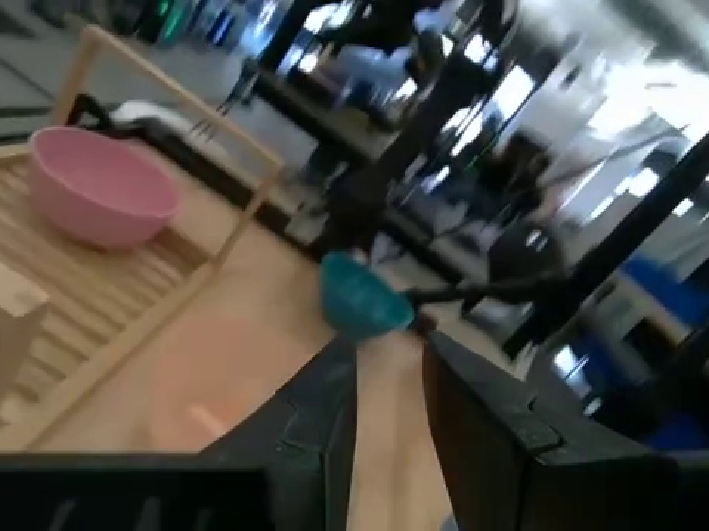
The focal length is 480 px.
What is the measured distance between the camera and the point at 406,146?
75.6 cm

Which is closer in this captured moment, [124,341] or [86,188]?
[124,341]

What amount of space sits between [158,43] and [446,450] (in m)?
4.97

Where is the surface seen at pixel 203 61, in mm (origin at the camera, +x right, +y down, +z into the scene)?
(-1449, -1955, 4553)

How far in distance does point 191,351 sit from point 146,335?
1.74 inches

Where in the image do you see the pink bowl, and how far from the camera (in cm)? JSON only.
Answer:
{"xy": [102, 186], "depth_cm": 52.8}

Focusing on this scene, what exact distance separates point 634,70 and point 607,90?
8.76 inches

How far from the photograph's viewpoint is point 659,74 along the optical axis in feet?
11.99

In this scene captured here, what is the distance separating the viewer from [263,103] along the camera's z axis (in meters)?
1.16

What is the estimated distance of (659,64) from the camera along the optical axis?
363.8 centimetres

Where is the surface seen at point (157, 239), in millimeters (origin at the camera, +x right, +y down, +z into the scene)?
(-230, -30, 554)

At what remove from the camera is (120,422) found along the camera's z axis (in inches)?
13.59

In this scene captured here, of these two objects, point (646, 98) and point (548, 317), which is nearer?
point (548, 317)

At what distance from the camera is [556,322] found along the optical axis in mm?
796

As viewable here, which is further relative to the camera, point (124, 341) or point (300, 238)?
point (300, 238)

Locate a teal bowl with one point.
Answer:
(361, 295)

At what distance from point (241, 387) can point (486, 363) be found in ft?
1.33

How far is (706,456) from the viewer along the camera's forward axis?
35 mm

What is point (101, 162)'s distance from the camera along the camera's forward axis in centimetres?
52.8
